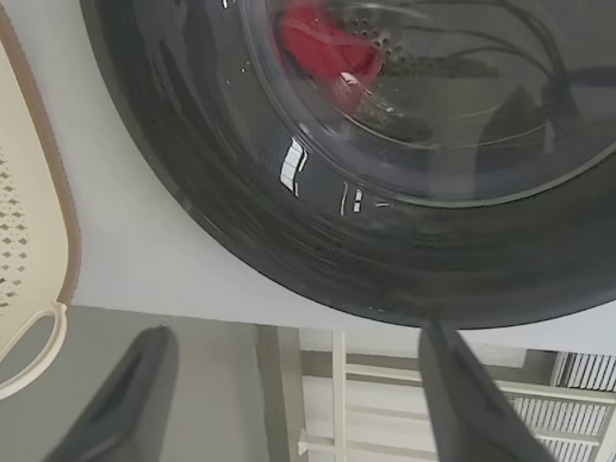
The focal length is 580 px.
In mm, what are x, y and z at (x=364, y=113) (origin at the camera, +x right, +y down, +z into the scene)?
(49, -100, 517)

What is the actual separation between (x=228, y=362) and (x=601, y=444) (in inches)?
43.97

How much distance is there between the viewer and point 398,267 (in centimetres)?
46.4

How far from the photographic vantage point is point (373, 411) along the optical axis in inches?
75.62

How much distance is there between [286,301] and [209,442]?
92.9 centimetres

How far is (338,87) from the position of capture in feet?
1.685

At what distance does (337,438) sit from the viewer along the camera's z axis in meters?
1.934

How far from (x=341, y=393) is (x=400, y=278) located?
1.405 meters

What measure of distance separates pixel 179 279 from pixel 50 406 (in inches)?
13.44

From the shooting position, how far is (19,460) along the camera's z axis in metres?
0.684

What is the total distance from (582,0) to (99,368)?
2.510ft

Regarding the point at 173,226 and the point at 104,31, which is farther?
the point at 173,226

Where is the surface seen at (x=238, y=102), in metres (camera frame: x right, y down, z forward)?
(-0.051, -0.094, 0.441)

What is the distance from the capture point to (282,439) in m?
1.843

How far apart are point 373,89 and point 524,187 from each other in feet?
0.522

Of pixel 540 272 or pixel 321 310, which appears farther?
pixel 321 310

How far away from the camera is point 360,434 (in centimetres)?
197.8

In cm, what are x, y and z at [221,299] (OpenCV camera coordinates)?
(-8.6, 7.0, 57.1)

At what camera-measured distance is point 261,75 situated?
45.7 cm

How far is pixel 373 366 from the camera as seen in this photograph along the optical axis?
1919 mm

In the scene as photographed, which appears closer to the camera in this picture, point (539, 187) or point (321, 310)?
point (539, 187)
